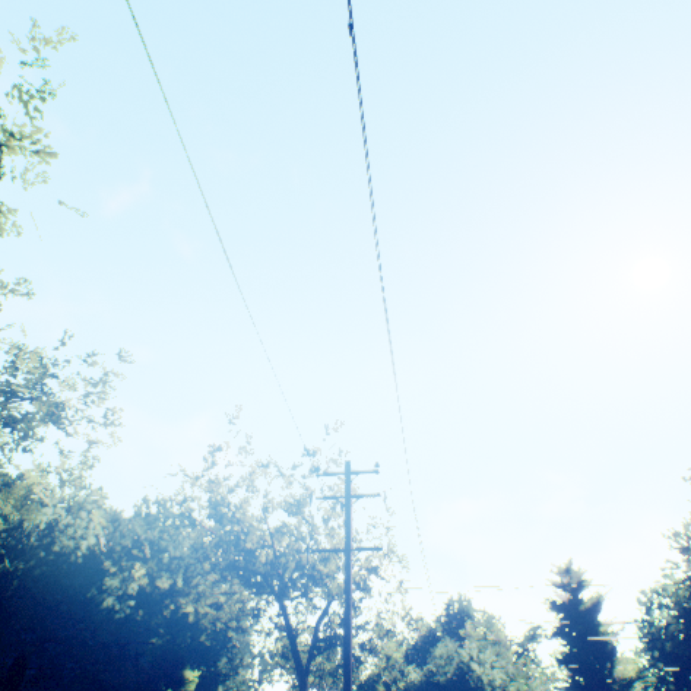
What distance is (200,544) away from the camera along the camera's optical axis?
40361 mm

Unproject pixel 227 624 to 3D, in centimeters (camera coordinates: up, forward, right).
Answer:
(-3559, 5532, -1508)

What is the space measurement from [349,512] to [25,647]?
192ft

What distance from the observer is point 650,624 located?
42.0 meters

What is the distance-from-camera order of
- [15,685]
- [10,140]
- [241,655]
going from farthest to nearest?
[241,655] > [15,685] > [10,140]

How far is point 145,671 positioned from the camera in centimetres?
5058

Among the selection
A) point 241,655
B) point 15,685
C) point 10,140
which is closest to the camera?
point 10,140

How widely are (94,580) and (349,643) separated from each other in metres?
51.1

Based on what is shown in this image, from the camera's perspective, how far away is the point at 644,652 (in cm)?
5099

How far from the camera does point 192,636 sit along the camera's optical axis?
2172 inches

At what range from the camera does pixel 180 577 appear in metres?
58.0

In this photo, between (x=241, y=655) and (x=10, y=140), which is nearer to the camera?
(x=10, y=140)

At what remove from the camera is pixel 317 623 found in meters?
37.0

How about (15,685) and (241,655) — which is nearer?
(15,685)

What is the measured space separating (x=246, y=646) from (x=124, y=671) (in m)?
20.0

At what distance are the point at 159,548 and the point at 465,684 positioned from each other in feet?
142

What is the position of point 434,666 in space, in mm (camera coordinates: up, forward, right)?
(-42782, 58091, 11656)

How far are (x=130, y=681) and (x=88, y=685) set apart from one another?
4.66 m

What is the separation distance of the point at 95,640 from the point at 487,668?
163 ft

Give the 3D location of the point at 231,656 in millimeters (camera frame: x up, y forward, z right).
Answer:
(-42711, 59185, -15651)

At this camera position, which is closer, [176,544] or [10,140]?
[10,140]

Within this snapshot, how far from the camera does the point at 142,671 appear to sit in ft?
167

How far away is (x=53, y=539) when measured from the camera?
2130 inches
